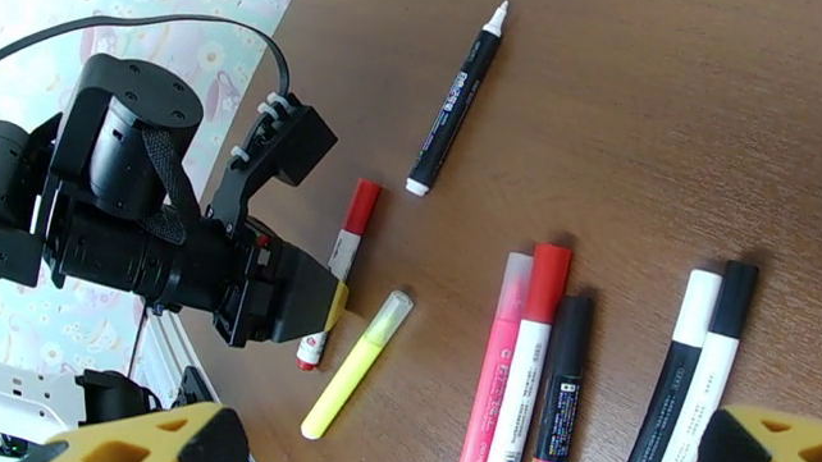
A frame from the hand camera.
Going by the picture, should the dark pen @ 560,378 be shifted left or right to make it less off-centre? left
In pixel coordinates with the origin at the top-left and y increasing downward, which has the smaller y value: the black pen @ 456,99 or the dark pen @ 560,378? the black pen
